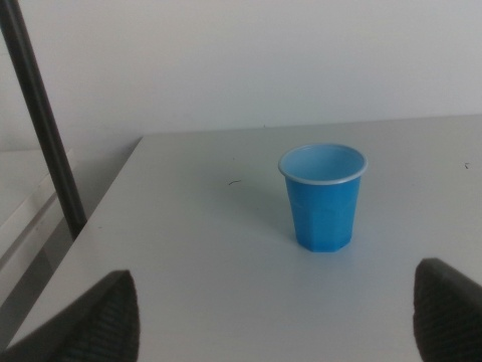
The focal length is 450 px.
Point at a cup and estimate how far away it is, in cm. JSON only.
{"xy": [322, 196], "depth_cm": 35.2}
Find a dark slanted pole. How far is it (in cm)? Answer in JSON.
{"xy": [41, 115], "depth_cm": 45.4}
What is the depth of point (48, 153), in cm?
47.4
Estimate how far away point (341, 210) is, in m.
0.365
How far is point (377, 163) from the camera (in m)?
0.526
